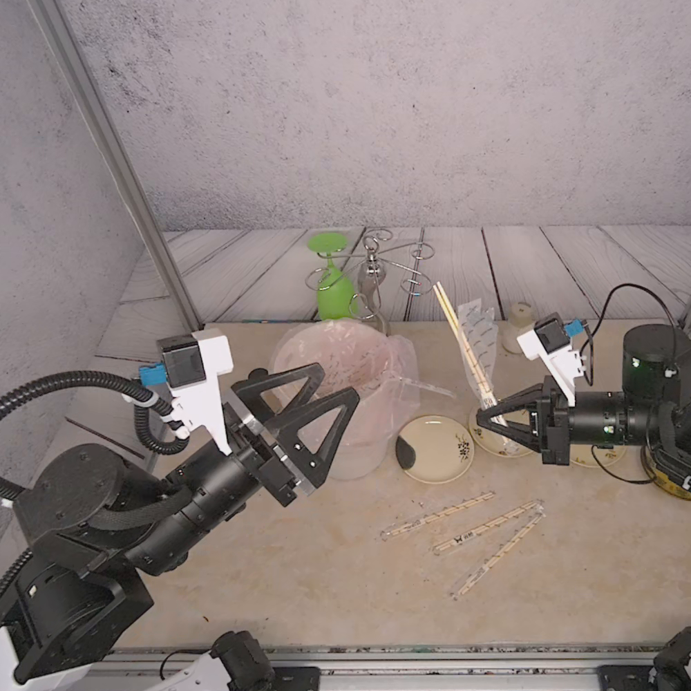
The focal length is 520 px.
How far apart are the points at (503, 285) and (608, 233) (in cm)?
24.6
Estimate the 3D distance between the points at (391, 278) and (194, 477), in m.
0.62
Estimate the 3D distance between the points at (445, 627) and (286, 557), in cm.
28.6
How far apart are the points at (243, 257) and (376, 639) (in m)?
0.80
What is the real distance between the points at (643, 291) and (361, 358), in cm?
50.2
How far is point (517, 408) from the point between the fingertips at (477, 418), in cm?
5.3
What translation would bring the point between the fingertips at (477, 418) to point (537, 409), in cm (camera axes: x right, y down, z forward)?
5.6, -1.4, -4.7
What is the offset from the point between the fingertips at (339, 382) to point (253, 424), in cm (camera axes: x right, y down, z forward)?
-6.0, 3.1, -4.7
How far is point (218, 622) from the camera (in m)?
0.82
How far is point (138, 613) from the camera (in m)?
0.39
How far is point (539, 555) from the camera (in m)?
0.88
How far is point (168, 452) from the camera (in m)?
0.40
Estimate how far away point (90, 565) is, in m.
0.35
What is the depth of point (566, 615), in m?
0.82
